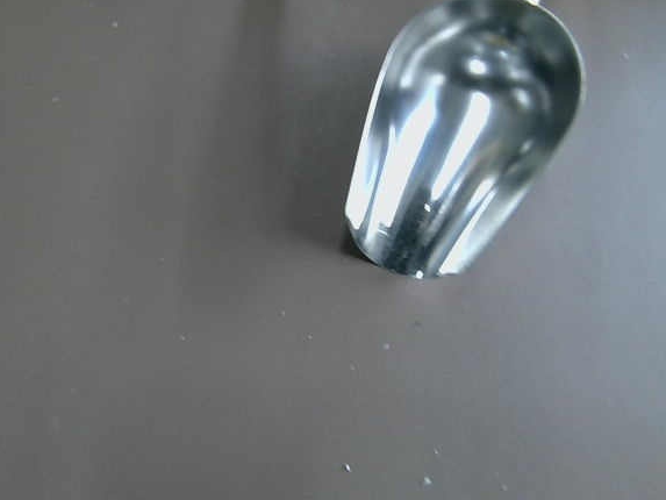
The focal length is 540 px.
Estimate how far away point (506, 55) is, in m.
0.276
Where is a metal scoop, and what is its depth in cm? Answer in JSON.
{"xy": [478, 92], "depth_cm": 27.9}
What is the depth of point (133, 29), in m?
0.320
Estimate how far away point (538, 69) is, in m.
0.270
